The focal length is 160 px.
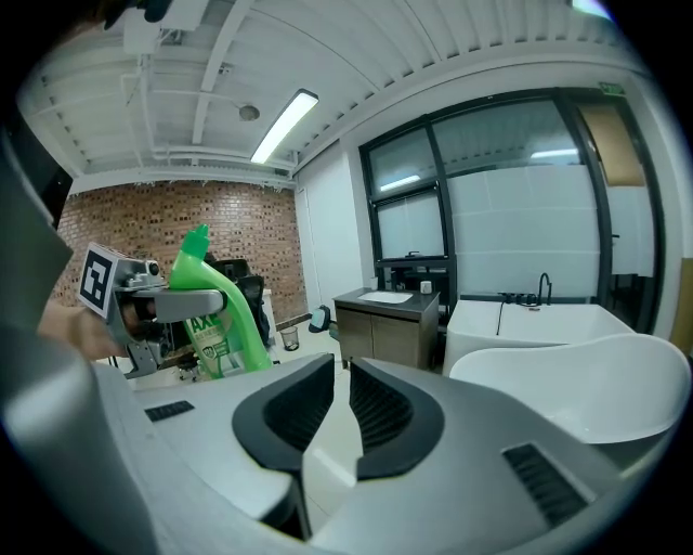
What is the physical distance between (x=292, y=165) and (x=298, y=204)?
2.154ft

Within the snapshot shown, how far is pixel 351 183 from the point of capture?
5.878 ft

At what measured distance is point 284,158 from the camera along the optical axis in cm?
211.8

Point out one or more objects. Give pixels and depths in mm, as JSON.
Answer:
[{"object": "bottle", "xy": [223, 319], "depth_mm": 155}]

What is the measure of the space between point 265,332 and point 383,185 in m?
2.102

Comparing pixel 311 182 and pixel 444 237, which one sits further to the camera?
pixel 311 182

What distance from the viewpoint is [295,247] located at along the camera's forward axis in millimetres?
2763

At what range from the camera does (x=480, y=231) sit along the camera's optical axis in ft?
4.152

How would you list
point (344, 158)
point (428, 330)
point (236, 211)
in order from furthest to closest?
point (236, 211) → point (344, 158) → point (428, 330)

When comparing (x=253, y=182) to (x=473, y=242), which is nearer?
(x=473, y=242)

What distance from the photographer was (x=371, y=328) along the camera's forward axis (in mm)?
1165

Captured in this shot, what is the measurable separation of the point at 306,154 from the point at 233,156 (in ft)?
3.431

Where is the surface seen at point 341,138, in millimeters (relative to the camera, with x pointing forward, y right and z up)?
(1710, -19, 1731)

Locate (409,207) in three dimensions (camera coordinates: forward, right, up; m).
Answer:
(1.693, 0.750, 0.765)

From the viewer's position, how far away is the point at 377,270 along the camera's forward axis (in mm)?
2102

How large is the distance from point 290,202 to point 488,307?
3087 millimetres

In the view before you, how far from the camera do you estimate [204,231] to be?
0.169 meters

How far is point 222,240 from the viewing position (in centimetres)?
192.8
